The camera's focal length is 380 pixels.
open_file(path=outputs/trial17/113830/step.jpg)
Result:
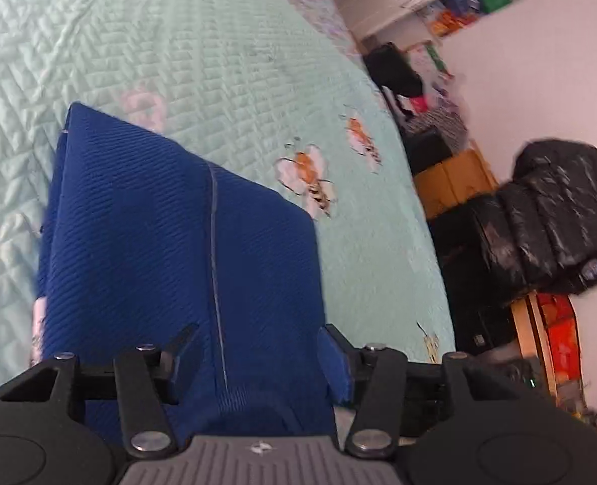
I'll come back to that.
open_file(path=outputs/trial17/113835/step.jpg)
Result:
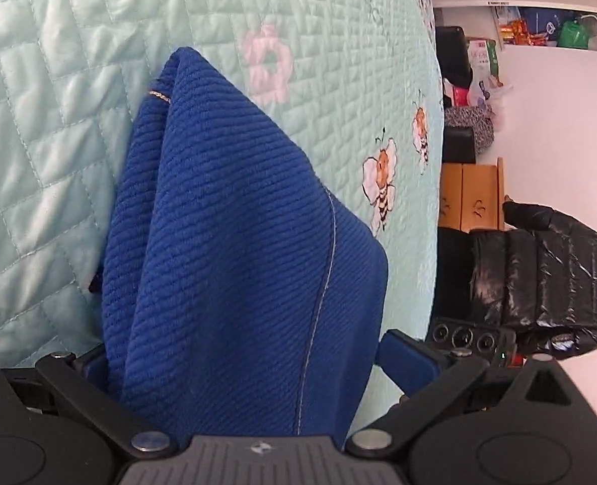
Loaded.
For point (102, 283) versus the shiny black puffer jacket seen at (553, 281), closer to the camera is point (102, 283).
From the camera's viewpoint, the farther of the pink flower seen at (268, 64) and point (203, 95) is the pink flower seen at (268, 64).
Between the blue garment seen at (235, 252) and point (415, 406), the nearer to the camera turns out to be point (415, 406).
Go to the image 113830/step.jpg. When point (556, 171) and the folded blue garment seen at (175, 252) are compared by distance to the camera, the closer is the folded blue garment seen at (175, 252).
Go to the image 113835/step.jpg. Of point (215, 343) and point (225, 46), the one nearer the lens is point (215, 343).
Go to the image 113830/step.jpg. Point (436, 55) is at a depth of 205.9 cm.
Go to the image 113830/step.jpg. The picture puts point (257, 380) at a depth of 22.1 cm.
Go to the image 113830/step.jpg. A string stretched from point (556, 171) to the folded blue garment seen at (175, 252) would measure 120.0 cm.
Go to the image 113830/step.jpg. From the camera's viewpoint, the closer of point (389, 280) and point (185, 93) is point (185, 93).
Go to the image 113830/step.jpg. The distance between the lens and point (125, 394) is 7.2 cm.
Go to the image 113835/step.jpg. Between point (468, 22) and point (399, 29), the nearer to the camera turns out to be point (399, 29).
